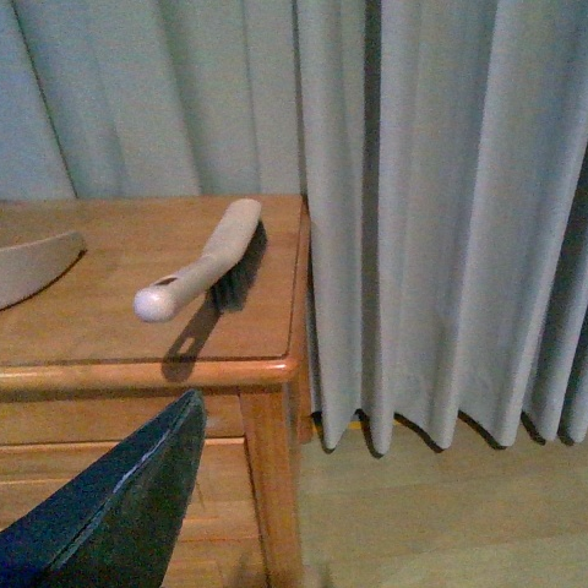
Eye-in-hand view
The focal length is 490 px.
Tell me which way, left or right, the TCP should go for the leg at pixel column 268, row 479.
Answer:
left
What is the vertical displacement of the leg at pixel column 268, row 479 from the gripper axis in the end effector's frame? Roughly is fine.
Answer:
13 inches down
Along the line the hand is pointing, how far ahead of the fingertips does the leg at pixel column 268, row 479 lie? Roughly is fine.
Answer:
10 inches
